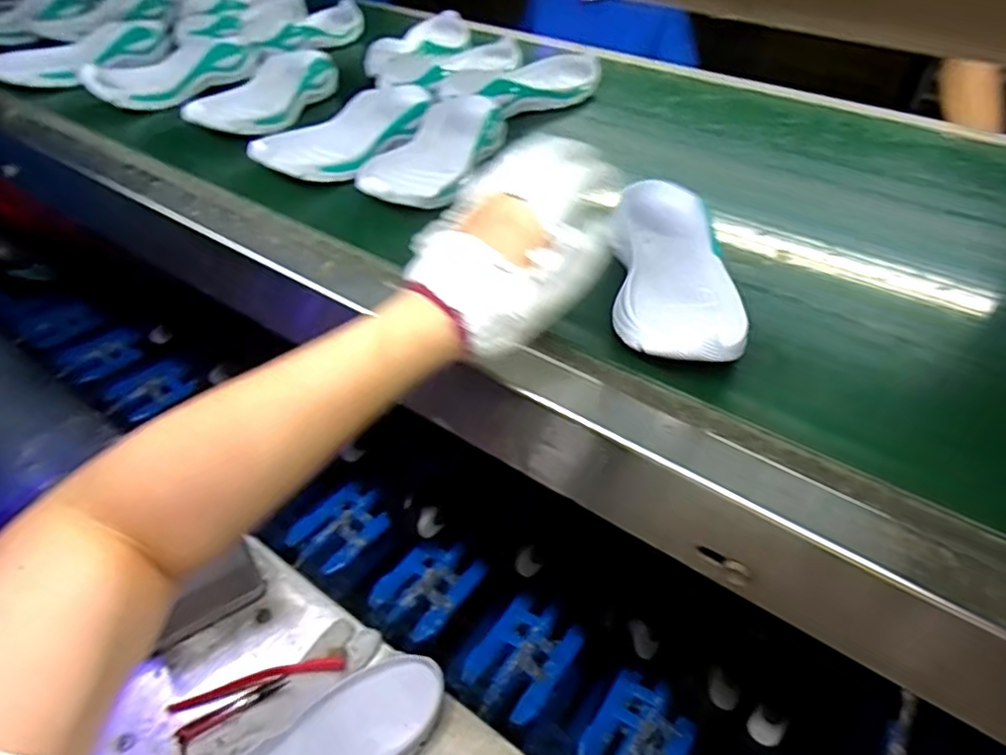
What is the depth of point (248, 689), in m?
0.623
